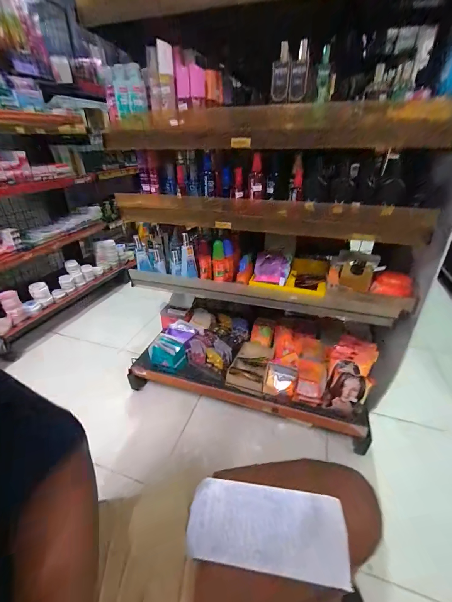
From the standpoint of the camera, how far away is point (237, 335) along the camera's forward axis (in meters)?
1.164

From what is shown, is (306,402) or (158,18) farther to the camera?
(306,402)

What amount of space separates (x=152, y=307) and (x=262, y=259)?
132.1 cm

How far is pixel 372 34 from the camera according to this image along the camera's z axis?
0.686 m

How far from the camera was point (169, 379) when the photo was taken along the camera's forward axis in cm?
104.3

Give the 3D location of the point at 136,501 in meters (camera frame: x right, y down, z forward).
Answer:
(-0.127, 0.286, 0.378)

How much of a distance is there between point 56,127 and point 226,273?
1.521m

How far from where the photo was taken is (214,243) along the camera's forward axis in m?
0.826

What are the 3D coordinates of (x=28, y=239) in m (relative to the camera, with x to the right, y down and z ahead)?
(-1.121, -0.351, 1.502)

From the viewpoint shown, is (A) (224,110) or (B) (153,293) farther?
(B) (153,293)

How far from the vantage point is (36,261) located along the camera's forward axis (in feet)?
6.239

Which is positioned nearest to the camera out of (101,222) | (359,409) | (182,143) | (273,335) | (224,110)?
(224,110)

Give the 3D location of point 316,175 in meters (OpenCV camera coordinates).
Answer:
(0.224, -0.309, 0.654)

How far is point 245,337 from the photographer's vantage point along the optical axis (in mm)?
1159

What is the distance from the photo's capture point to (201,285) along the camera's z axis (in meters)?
0.909

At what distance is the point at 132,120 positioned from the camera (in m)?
0.711

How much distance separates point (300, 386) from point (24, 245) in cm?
160.7

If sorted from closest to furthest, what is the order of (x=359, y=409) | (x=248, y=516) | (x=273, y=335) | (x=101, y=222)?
(x=248, y=516) → (x=359, y=409) → (x=273, y=335) → (x=101, y=222)

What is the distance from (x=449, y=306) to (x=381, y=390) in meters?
1.272

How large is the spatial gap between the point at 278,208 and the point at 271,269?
0.213 meters

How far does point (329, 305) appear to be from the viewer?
2.618 feet

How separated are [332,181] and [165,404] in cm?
102.2
